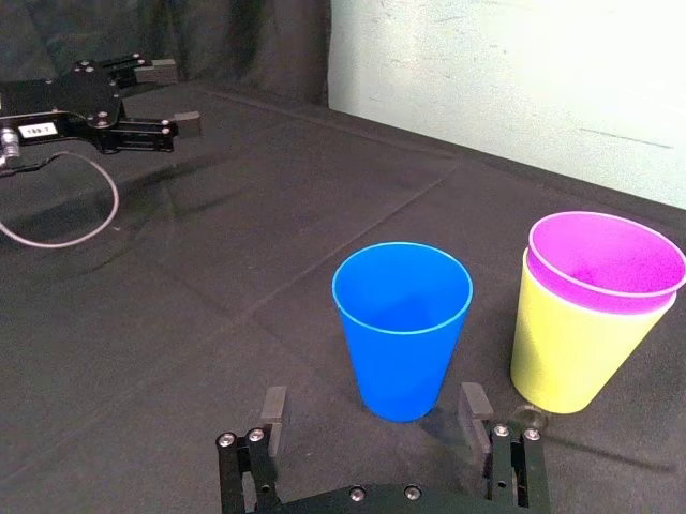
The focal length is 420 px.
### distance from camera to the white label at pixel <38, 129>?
11.8 inches

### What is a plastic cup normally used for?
It is normally used for holding a drink.

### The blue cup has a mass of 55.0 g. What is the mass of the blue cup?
55.0 g

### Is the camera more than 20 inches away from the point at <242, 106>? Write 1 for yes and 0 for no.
1

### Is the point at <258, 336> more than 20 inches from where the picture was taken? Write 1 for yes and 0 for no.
0

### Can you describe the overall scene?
Colourful cups stand on a surface covered in dark cloth, with one cup on its own and two nested together. A black robot gripper with a cable is at the left, and another gripper's jaws show at the bottom edge. Behind them are a pale panel and a dark curtain.

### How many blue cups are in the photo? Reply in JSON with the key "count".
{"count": 1}

